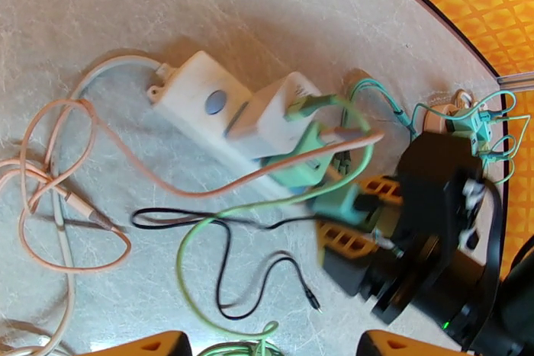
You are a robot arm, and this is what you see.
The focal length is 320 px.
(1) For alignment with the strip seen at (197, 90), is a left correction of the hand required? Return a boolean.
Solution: true
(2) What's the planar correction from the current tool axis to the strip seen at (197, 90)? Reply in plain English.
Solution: To line the gripper up with the strip seen at (197, 90) in its own frame, it should move 48mm to the left and 45mm up.
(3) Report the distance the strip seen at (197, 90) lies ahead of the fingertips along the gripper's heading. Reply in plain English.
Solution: The axial distance from the jaws to the strip seen at (197, 90) is 149mm.
